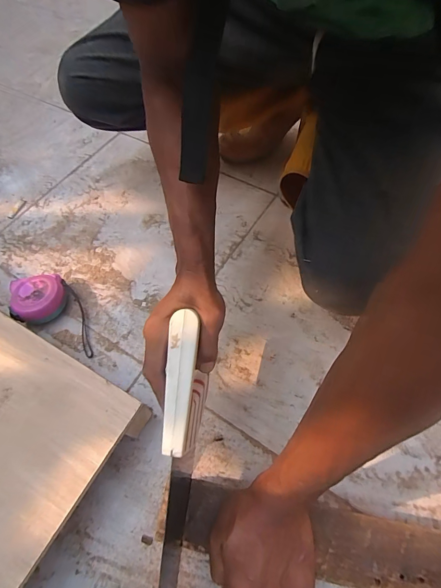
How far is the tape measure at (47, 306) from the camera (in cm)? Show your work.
Edge pixels: (11, 281), (93, 357)
Physical span ~ 16.9 cm
Span in pixels = sqrt((93 - 11)**2 + (357 - 281)**2) = 112 px
Focal length ~ 330 px
Depth = focal length * physical span / span in pixels = 330 * 16.9 / 112 = 49.8 cm
